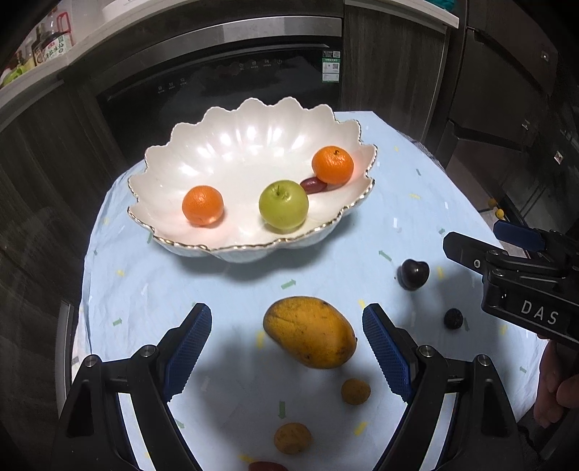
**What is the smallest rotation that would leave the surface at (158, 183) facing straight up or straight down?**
Approx. 59 degrees.

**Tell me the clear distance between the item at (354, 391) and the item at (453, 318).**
Approx. 9.5cm.

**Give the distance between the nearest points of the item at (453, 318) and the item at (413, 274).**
Approx. 3.7cm.

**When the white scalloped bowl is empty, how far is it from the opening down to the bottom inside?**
Approx. 6.2cm.

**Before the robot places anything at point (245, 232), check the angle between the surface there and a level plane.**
Approx. 4 degrees.

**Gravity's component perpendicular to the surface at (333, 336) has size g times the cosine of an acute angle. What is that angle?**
Approx. 8 degrees.

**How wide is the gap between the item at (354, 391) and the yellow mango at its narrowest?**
Approx. 1.6cm.

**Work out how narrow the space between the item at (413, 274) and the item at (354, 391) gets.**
Approx. 9.4cm.

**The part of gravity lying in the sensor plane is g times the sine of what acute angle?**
Approx. 36 degrees.

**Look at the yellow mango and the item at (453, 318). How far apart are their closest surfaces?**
Approx. 9.8cm.

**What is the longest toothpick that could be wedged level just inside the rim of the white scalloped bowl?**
Approx. 27.1cm.

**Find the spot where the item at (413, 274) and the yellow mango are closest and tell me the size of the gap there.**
Approx. 7.4cm.

